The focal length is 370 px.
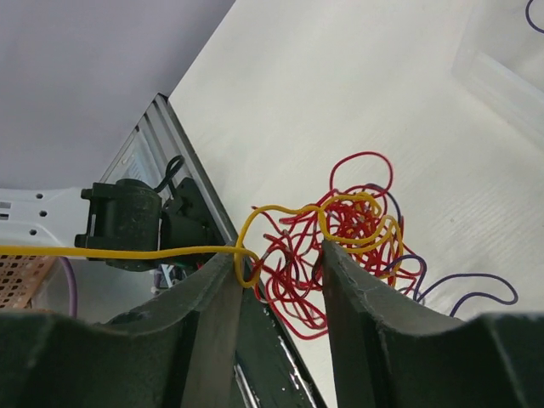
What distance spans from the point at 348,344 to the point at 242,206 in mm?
367

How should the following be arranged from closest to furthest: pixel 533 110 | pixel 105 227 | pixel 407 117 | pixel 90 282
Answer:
pixel 533 110, pixel 407 117, pixel 105 227, pixel 90 282

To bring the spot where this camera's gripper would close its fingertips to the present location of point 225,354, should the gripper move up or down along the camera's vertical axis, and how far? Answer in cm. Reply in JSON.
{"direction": "down", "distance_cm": 2.5}

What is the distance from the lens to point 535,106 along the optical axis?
23.2 centimetres

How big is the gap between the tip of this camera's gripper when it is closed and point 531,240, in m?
0.205

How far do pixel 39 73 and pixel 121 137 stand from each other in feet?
0.536

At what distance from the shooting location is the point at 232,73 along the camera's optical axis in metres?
0.518

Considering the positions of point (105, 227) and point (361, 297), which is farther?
point (105, 227)

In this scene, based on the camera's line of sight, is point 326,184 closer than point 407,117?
No

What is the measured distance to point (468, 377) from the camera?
37 mm

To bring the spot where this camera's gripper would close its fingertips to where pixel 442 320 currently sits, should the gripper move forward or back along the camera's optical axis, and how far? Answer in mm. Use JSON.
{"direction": "back", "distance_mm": 82}

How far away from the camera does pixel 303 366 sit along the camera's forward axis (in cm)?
34.6

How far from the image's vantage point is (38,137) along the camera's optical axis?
2.020 feet

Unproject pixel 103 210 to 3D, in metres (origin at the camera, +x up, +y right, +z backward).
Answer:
(-0.006, -0.163, -0.359)

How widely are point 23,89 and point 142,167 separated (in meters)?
0.199

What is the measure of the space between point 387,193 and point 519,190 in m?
0.102

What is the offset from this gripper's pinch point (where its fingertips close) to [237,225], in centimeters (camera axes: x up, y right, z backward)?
(-0.9, -4.5, -29.7)

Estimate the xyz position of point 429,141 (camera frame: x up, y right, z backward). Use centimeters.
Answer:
(5.4, 13.7, -31.3)

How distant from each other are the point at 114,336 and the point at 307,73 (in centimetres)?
42.2

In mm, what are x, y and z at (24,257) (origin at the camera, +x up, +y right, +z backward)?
(-101, -471, -709)

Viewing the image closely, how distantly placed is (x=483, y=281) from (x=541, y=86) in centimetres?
15.1

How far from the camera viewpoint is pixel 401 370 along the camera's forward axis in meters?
0.051

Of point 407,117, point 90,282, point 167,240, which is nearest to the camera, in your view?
point 407,117

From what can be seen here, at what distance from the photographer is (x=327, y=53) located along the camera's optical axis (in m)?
0.412

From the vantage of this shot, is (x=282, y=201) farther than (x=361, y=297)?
Yes

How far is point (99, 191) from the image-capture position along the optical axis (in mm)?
359

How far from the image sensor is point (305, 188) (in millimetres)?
391
